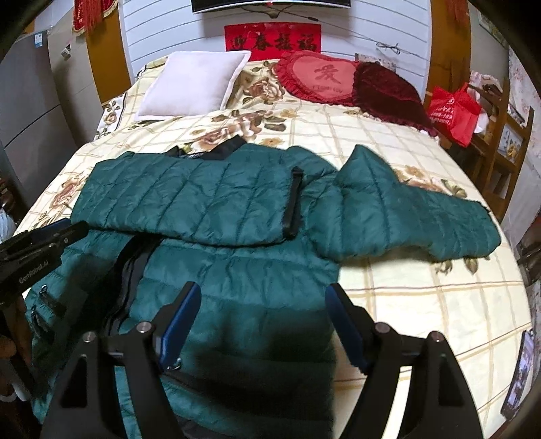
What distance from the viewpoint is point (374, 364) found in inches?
2.07

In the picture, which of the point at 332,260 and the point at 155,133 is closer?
the point at 332,260

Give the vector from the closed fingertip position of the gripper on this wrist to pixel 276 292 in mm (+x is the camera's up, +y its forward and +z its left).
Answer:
(-18, 51, -13)

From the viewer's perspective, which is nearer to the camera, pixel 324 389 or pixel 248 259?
pixel 324 389

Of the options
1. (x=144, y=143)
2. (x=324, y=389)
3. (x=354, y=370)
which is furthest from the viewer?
(x=144, y=143)

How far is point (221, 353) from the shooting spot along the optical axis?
14.3cm

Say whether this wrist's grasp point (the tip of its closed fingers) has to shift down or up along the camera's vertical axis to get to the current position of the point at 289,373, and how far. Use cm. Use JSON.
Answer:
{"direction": "down", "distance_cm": 7.2}

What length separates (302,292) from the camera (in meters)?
0.18

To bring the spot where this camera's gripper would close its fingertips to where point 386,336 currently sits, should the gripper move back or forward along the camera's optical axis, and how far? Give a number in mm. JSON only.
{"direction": "back", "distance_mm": 66}

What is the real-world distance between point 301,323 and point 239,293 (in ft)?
0.20

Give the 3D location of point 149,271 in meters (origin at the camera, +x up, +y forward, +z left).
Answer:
(-0.044, 0.196, 0.120)

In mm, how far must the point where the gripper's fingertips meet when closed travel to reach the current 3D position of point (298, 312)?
58

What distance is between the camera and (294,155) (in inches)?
11.99

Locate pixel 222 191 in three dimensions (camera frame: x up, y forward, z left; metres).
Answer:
(0.048, 0.251, 0.048)

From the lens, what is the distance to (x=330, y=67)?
0.70 m

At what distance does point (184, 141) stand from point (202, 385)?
517mm

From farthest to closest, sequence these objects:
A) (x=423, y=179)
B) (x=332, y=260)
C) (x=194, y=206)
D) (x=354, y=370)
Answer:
(x=423, y=179) → (x=194, y=206) → (x=332, y=260) → (x=354, y=370)

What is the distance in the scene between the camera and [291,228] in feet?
0.67

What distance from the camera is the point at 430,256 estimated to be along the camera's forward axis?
211 millimetres

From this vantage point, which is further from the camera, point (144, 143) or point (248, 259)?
point (144, 143)

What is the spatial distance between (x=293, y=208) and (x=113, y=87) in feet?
4.91

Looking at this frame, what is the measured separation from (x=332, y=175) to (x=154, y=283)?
272mm

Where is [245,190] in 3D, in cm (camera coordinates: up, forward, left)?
(4.8, 24.8, 1.9)

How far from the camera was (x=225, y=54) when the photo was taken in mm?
616

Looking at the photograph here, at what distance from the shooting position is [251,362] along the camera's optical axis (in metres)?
0.14

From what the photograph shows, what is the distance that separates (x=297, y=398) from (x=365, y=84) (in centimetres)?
109.9

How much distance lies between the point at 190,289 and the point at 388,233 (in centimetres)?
16.7
